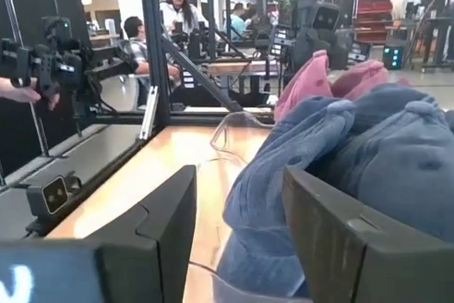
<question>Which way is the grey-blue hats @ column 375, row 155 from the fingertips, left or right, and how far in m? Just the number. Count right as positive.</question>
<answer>0.084</answer>
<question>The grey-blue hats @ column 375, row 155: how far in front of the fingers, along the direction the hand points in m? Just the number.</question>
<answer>0.059</answer>
